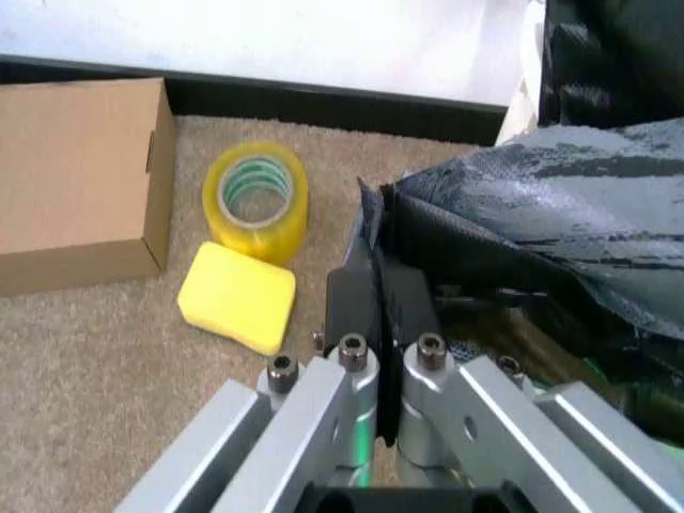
Input: What's the range from the camera to the tape roll at (255, 199)?
Output: 444mm
Input: So how far away from us is the yellow sponge at (236, 296) in this picture?
Output: 363mm
Input: Would you say pixel (32, 177) is behind pixel (389, 70), depth-wise, from the camera's view? Write 1 for yes and 0 for no.
Output: 0
Input: Any idea how far the tape roll at (255, 199) is from the cardboard box at (77, 180)?
Output: 194mm
Input: In this picture, how far from the camera is the cardboard box at (77, 180)?
Output: 374mm
Input: From where this photo was taken, how far away is pixel (242, 241)?
Output: 380mm
Input: Say whether pixel (27, 391) is located less than 490mm from the camera that shot this. Write 1 for yes and 0 for no.
Output: 1
